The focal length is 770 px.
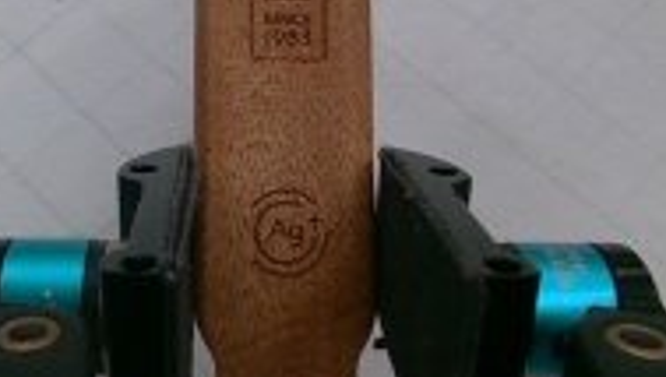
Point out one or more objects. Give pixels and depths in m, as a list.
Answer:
- wooden spatula [283, 283]: 0.090 m

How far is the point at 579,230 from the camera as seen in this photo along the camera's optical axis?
165 mm

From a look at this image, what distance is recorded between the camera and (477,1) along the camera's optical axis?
0.609ft

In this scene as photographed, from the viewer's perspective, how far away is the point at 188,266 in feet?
0.272

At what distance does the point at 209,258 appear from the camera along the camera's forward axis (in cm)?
8.9

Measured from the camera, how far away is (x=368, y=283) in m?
0.094

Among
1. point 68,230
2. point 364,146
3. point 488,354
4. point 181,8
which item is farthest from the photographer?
point 181,8

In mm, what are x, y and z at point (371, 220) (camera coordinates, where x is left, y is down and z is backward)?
(-4, 4, -95)

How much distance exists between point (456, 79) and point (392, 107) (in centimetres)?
1.6

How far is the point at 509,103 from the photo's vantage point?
17.5 cm

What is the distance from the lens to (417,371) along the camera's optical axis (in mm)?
86

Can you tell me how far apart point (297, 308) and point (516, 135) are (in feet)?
0.315

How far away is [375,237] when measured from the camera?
9.6 cm

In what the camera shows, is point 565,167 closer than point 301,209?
No

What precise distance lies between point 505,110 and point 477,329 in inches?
4.24

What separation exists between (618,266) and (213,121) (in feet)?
0.154

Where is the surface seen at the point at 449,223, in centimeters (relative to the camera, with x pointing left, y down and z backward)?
(-1.2, 0.4, -8.3)

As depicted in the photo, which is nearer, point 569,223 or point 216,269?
point 216,269
